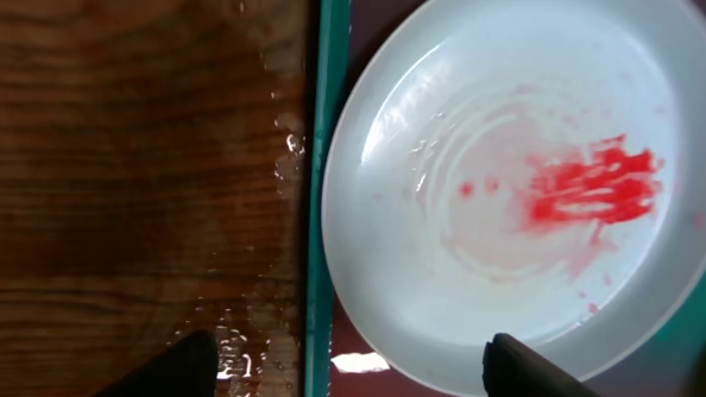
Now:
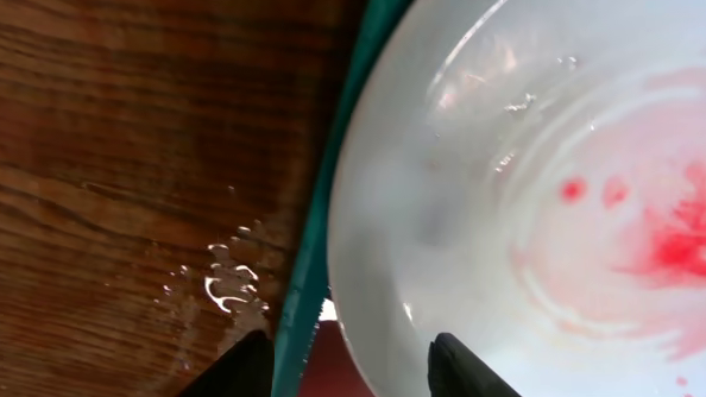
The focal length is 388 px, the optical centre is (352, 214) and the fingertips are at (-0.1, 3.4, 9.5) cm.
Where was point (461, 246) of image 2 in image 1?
[411, 246]
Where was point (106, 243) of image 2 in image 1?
[164, 311]
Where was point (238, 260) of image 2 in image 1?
[262, 299]
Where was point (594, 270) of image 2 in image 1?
[498, 236]
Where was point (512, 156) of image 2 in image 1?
[424, 178]
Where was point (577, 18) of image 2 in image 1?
[439, 89]
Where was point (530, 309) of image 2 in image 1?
[469, 274]
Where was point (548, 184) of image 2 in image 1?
[451, 190]
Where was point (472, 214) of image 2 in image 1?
[415, 220]
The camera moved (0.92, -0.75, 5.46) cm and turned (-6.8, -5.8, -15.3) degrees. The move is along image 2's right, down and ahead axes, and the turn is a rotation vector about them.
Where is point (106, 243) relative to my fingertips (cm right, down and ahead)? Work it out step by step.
Same point in image 1: (164, 311)
Lens distortion: small
With the camera's turn undone = (164, 311) rotated by (6.8, 5.8, 15.3) degrees = (201, 216)
Shift in x = 201 − 106 = 95 px
Pixels from centre = 201 − 352 = -151 px
Depth = (focal length × move right − pixels from centre × move ahead) / shift = (388 × 0.92 − (-151) × 5.46) / 95 = (356.96 − (-824.46)) / 95 = 1181.42 / 95 = 12.4 cm
Right of the camera = (x − centre x) × depth / focal length = (106 − 352) × 12.4 / 388 = -7.9 cm
Down from the camera = (y − centre y) × depth / focal length = (243 − 214) × 12.4 / 388 = 0.9 cm
Offset = (right, down, depth) − fingertips = (-7.9, 0.9, 12.4) − (-0.1, 3.4, 9.5) = (-7.8, -2.5, 2.9) cm
Would the fingertips close on that exact spot? no
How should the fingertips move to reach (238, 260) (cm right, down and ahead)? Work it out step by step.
Same point in image 1: (262, 299)
Lens distortion: small
With the camera's turn undone = (262, 299) rotated by (6.8, 5.8, 15.3) degrees = (291, 231)
Shift in x = 291 − 238 = 53 px
Pixels from centre = 291 − 352 = -61 px
Depth = (focal length × move right − pixels from centre × move ahead) / shift = (388 × 0.92 − (-61) × 5.46) / 53 = (356.96 − (-333.06)) / 53 = 690.02 / 53 = 13.0 cm
Right of the camera = (x − centre x) × depth / focal length = (238 − 352) × 13.0 / 388 = -3.8 cm
Down from the camera = (y − centre y) × depth / focal length = (260 − 214) × 13.0 / 388 = 1.5 cm
Offset = (right, down, depth) − fingertips = (-3.8, 1.5, 13.0) − (-0.1, 3.4, 9.5) = (-3.7, -1.9, 3.5) cm
Would the fingertips close on that exact spot? no
